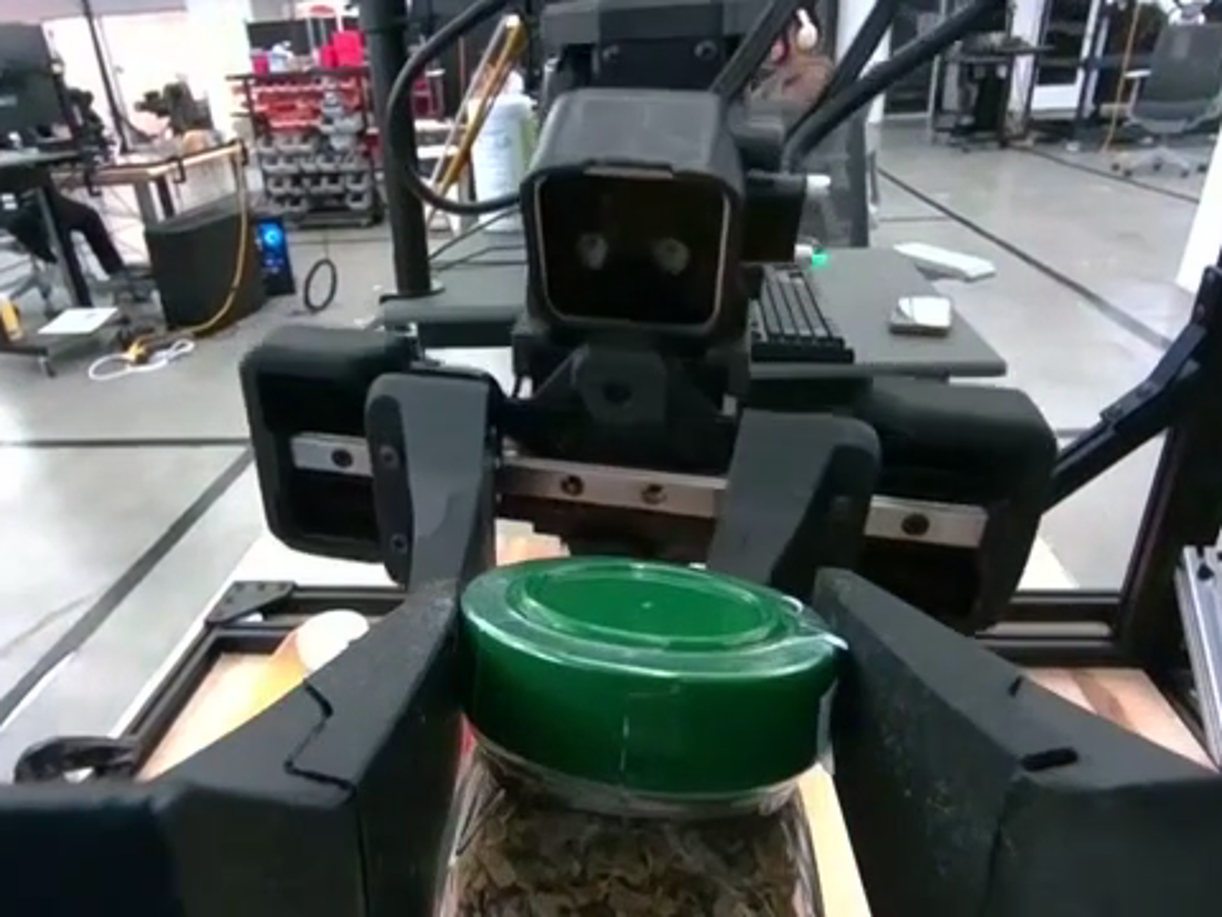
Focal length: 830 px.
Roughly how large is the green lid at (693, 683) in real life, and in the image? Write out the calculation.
Real size ~ 3.7 cm
Endpoints: (472, 652), (820, 702)
Size in pixels = sqrt((820 - 472)**2 + (702 - 652)**2) = 352 px
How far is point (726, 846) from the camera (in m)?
0.084
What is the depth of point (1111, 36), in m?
5.959
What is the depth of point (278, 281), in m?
4.895
